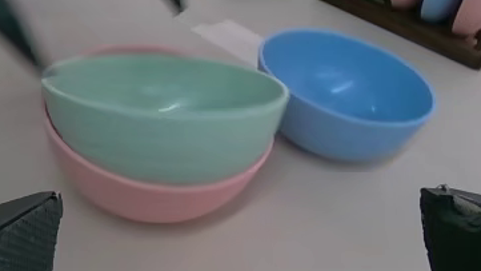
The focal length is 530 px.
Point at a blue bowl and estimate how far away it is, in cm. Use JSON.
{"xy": [349, 95], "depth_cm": 43.1}
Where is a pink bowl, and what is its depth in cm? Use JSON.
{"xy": [156, 192], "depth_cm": 26.5}
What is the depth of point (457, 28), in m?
0.577
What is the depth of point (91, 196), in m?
0.284
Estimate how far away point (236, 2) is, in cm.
59.5
